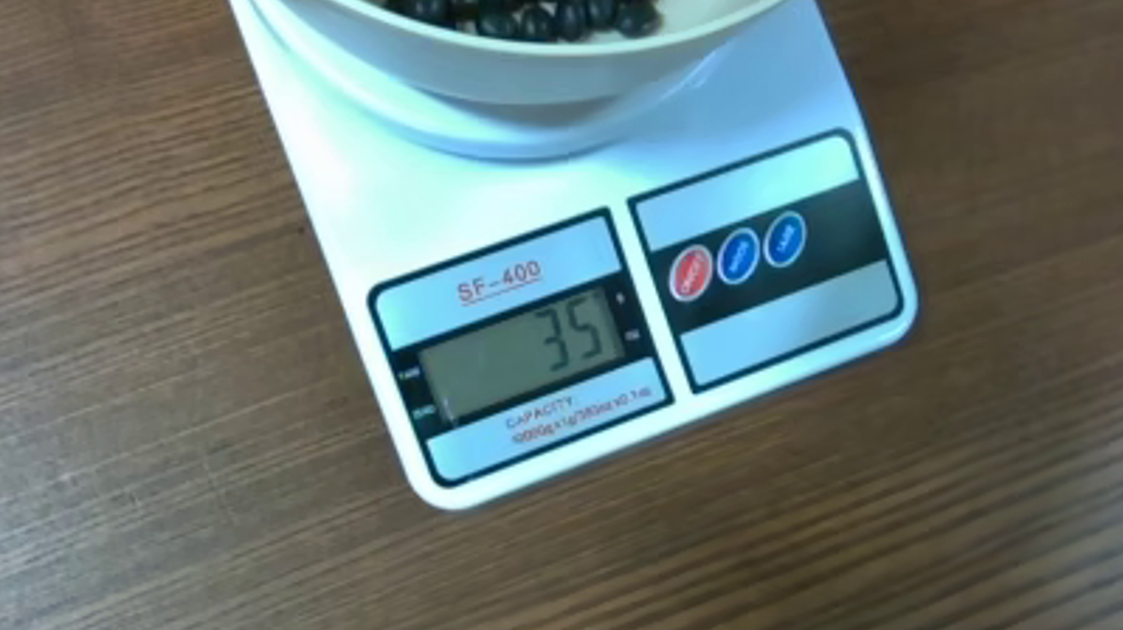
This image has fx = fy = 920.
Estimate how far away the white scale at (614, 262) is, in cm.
25.1
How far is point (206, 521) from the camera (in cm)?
24.4
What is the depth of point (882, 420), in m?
0.27
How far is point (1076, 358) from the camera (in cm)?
28.3
